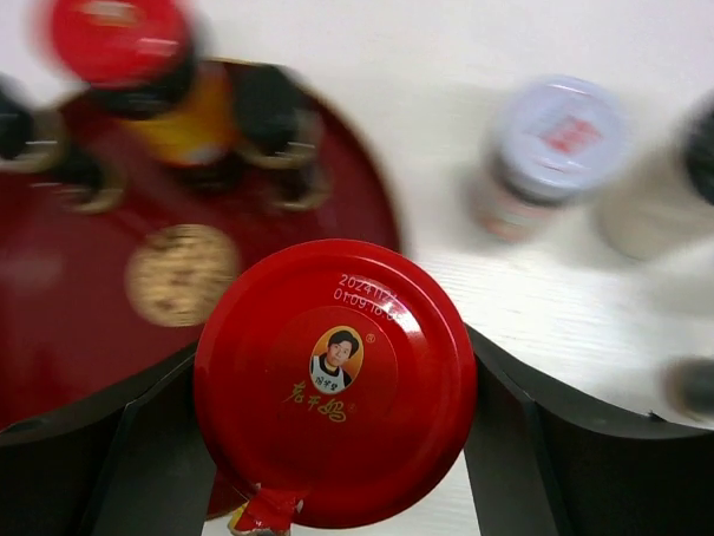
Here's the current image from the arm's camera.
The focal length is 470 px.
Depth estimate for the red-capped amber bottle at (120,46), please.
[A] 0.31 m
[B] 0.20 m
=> B
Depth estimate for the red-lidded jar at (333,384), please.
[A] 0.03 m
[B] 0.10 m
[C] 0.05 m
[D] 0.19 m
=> B
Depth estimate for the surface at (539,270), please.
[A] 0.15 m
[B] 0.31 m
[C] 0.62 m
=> B
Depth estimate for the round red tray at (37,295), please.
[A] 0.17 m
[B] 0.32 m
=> B
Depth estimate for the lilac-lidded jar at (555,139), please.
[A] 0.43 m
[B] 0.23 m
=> B
